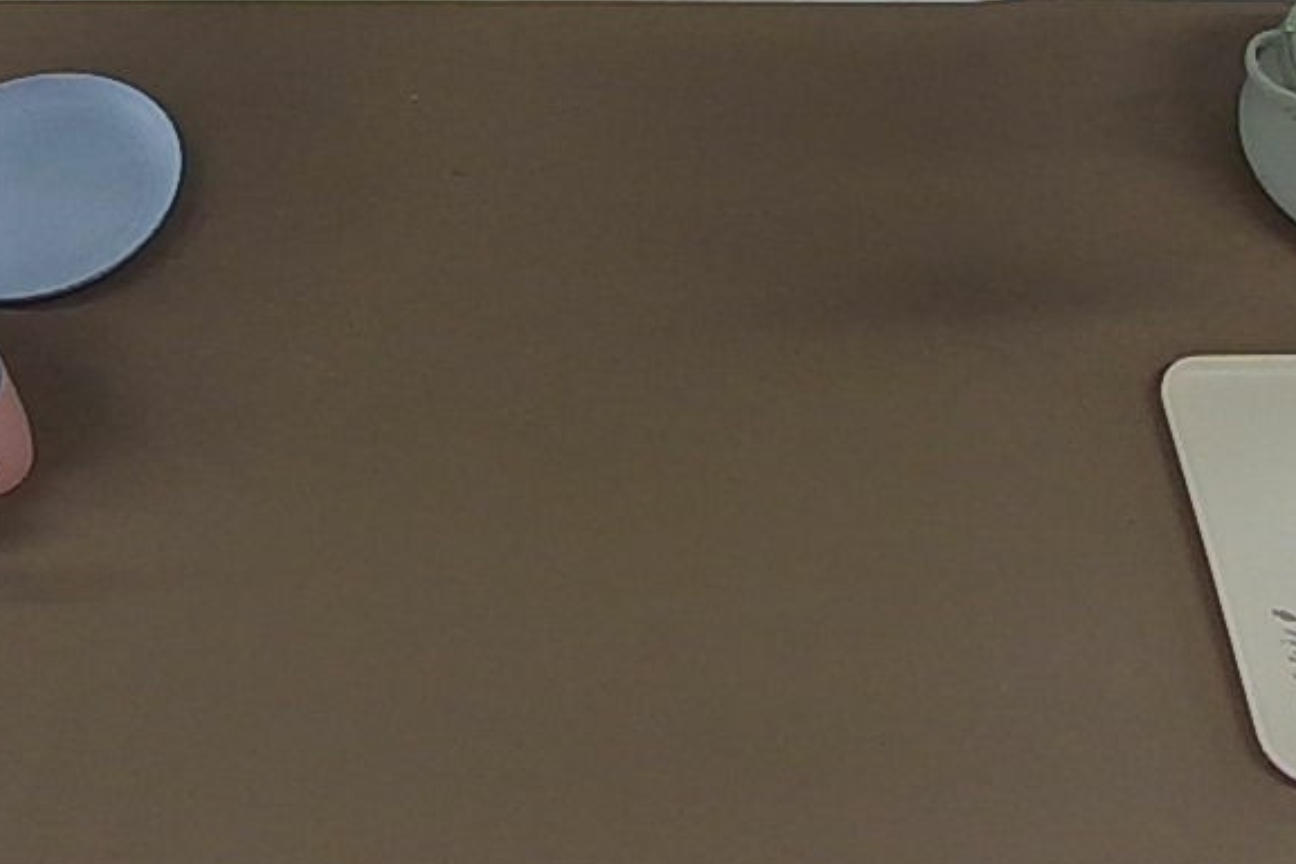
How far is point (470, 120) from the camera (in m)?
1.17
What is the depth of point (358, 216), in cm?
110.2
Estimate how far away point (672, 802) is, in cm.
84.5
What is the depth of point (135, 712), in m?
0.87
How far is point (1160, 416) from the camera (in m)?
1.00
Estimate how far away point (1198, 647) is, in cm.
90.2
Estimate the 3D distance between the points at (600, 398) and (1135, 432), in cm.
38.7
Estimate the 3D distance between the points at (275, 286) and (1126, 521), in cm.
64.8
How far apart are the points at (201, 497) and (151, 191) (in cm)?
27.5
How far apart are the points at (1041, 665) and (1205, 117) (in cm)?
52.2
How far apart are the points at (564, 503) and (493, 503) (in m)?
0.05
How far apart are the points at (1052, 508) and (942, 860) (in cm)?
25.6
